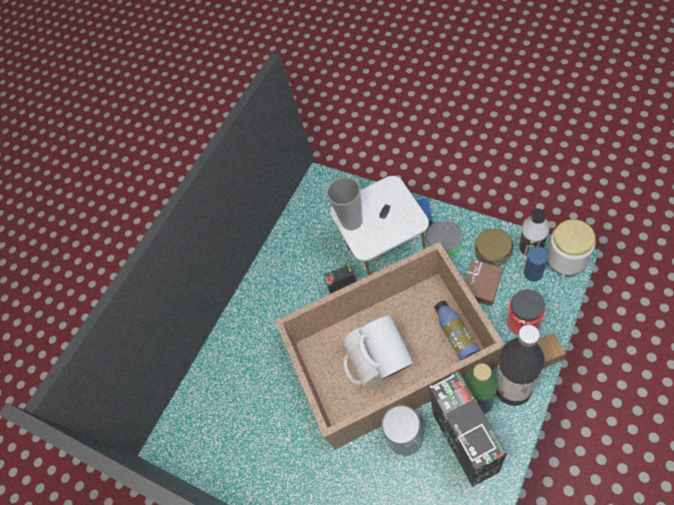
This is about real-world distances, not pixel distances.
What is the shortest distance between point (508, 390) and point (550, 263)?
0.331 meters

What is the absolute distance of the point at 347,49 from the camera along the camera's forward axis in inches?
105.04

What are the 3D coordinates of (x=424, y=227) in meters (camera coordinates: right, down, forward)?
(0.179, -0.050, 1.209)

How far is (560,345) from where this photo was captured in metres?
1.174

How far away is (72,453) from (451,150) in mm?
1786

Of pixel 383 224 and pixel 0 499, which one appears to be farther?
pixel 0 499

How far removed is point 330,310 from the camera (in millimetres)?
1268

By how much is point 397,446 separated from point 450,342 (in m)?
0.253

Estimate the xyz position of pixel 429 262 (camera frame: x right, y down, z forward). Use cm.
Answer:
(20.0, 2.1, 128.1)

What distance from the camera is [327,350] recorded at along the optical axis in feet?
4.283

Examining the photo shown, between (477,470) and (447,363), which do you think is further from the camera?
(447,363)

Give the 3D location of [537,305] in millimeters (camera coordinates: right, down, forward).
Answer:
(398, 105, 1172)

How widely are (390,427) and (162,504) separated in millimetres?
435

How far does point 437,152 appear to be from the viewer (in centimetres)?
231.0

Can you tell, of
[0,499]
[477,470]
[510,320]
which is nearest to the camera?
[477,470]

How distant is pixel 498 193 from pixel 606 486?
1.033 metres

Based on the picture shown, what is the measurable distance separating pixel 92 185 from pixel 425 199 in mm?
1667

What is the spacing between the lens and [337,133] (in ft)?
8.014

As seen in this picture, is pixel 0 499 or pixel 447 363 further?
pixel 0 499

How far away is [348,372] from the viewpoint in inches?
49.73

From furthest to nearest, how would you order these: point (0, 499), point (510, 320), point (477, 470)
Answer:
point (0, 499) > point (510, 320) > point (477, 470)

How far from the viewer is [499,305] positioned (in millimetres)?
1288

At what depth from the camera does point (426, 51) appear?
2.581 metres
